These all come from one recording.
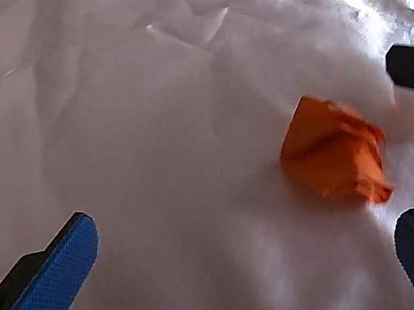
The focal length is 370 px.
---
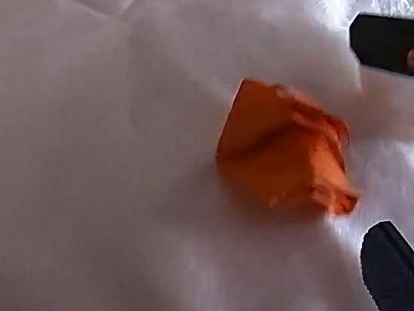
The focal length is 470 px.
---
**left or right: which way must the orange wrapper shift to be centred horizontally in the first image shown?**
Left

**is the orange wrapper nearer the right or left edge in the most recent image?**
Right

